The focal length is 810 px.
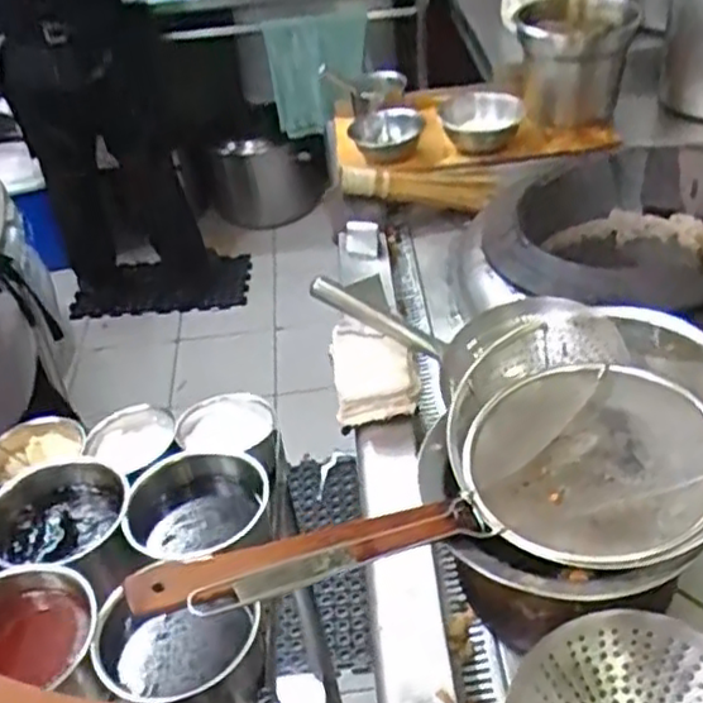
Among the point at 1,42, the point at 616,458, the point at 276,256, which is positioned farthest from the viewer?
the point at 276,256

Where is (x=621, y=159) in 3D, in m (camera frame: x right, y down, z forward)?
(0.422, -0.299, 1.278)

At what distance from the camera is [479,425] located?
2.754ft

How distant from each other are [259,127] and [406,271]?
127.8cm

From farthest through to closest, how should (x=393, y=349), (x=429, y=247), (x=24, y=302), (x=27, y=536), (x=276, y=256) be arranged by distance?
1. (x=276, y=256)
2. (x=429, y=247)
3. (x=24, y=302)
4. (x=393, y=349)
5. (x=27, y=536)

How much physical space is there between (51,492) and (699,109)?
4.301ft

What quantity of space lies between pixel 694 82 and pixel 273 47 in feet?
3.57

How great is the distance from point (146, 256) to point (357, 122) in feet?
4.68

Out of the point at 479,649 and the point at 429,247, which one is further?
the point at 429,247

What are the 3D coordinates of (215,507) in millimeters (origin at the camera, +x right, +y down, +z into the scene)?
(-159, 183, 944)

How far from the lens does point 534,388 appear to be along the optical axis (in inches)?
34.16

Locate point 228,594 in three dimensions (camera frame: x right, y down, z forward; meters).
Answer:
(-0.097, 0.192, 0.634)

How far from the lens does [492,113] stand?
1499mm

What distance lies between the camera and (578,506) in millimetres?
773

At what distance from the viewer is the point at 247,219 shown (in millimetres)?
2710

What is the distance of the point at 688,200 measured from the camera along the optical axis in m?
1.27

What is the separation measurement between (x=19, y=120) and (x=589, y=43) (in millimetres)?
1651

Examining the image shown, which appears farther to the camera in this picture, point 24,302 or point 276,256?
point 276,256

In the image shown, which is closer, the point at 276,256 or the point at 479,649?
the point at 479,649

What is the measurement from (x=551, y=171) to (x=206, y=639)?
901mm

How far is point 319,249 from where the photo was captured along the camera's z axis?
95.93 inches

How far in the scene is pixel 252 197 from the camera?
2.64 meters

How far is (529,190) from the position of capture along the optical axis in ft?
4.23
